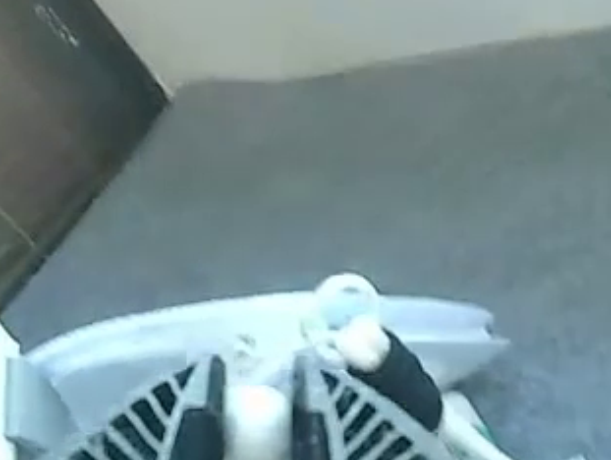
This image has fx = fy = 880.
Relative to the camera, the spot at (285, 435) sits at a depth of 128 millimeters.
In camera coordinates, the spot at (340, 443) has a depth of 111 millimeters.
The spot at (529, 2) appears at a camera distance of 555 millimeters.
